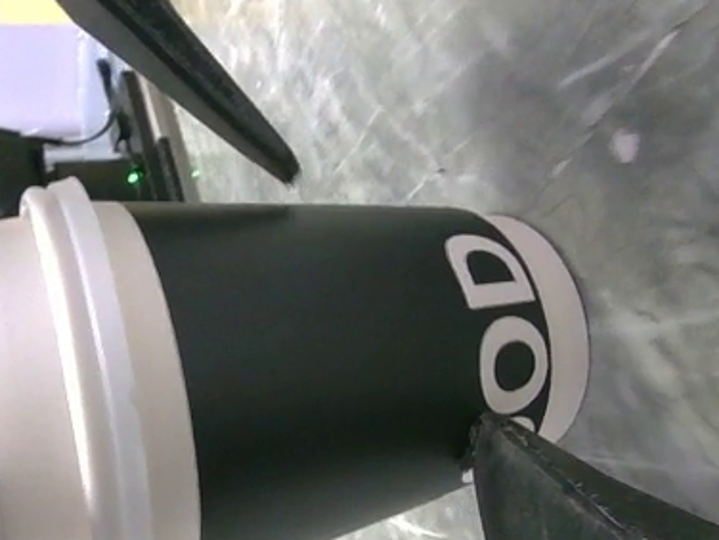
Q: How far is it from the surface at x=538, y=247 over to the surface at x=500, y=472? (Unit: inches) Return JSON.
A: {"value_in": 2.2}
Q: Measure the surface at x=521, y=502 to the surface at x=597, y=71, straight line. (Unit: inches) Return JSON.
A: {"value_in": 3.5}
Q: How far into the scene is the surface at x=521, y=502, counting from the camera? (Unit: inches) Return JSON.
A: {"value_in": 4.8}
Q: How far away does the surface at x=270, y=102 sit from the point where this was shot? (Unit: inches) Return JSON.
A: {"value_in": 12.7}
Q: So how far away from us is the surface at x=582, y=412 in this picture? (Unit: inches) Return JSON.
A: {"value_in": 6.8}
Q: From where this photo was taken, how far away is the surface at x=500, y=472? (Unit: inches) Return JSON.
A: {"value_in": 5.2}
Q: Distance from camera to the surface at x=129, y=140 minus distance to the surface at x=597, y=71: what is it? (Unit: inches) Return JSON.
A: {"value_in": 15.2}
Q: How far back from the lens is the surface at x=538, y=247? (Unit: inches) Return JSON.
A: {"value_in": 6.7}
